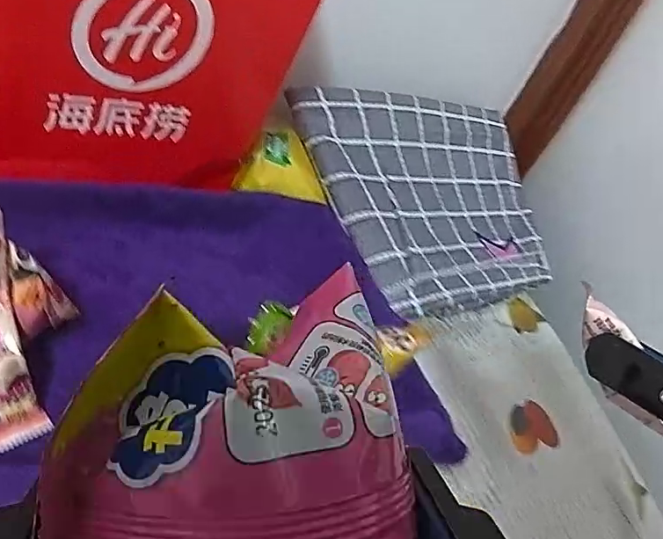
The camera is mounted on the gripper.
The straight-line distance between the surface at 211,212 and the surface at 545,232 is 53.4 centimetres.
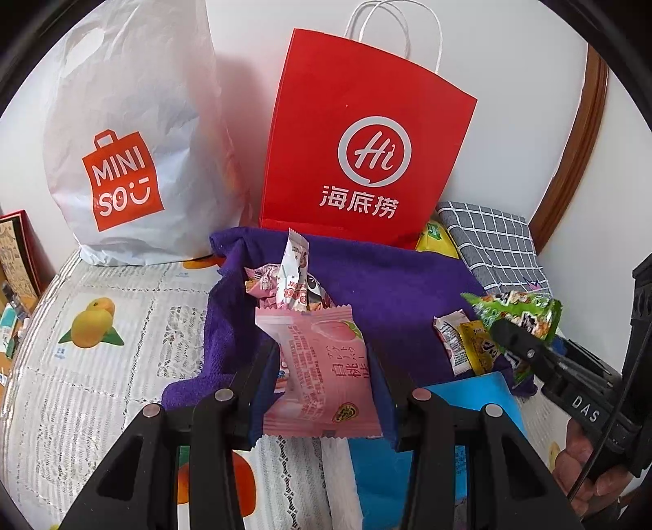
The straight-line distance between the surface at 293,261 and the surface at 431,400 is 13.6 centimetres.
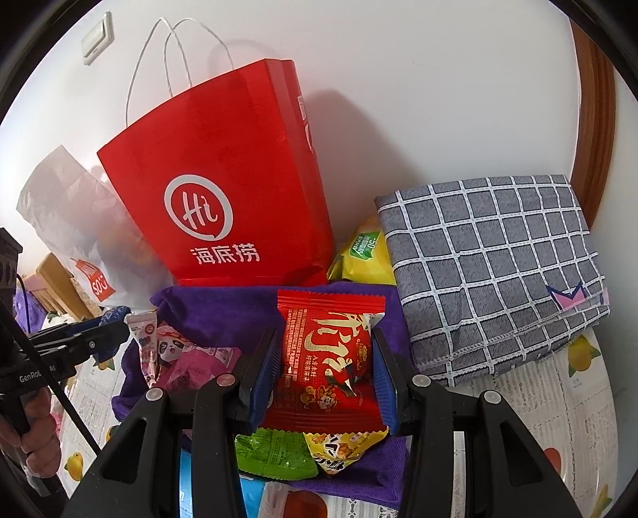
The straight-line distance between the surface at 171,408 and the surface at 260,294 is 23.5 centimetres.
